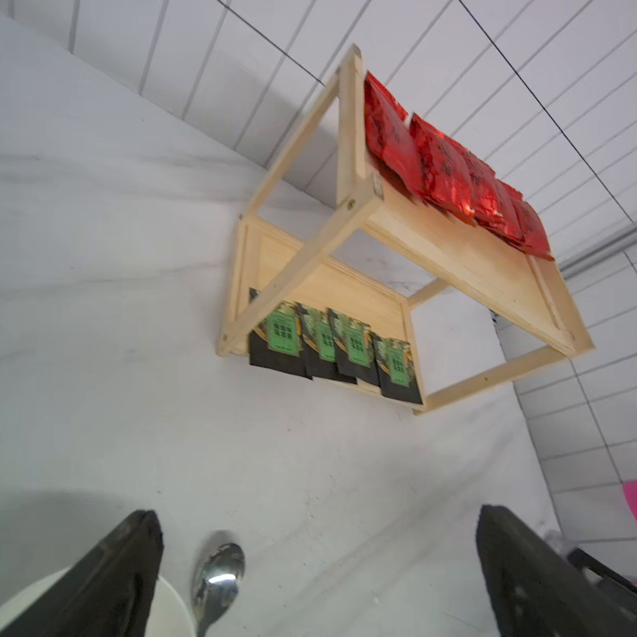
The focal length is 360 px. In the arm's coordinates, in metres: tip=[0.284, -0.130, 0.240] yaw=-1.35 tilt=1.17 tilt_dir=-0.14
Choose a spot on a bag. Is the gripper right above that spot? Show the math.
Bag: at (388, 140)
Where the gripper would land: (98, 550)
Offset right in the picture: about 0.071 m
Offset up in the picture: about 0.228 m
Picture right, in the arm's axes = (cos(yaw), sin(yaw)) = (cos(-1.35), sin(-1.35)) = (0.219, -0.976)
Picture up, in the arm's axes = (-sin(yaw), cos(yaw)) = (0.976, 0.219)
Move = offset right * picture right + offset up * picture up = 0.071 * (0.219, -0.976) + 0.228 * (0.976, 0.219) = (0.238, -0.019) m
New position = tip + move = (0.284, -0.130) + (0.238, -0.019) = (0.522, -0.149) m
Distance to move = sqrt(0.238^2 + (-0.019)^2) = 0.239 m
Lined up (within 0.02 m)? 0.239 >= 0.02, so no
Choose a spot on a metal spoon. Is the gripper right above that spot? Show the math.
Metal spoon: at (218, 576)
Where the gripper would land: (98, 550)
Offset right in the picture: about 0.084 m
Offset up in the picture: about -0.015 m
Picture right, in the arm's axes = (cos(yaw), sin(yaw)) = (cos(-1.35), sin(-1.35)) = (0.219, -0.976)
Picture up, in the arm's axes = (-sin(yaw), cos(yaw)) = (0.976, 0.219)
Move = offset right * picture right + offset up * picture up = 0.084 * (0.219, -0.976) + (-0.015) * (0.976, 0.219) = (0.004, -0.085) m
New position = tip + move = (0.284, -0.130) + (0.004, -0.085) = (0.288, -0.215) m
Distance to move = sqrt(0.004^2 + (-0.085)^2) = 0.085 m
Lined up (within 0.02 m)? 0.085 >= 0.02, so no
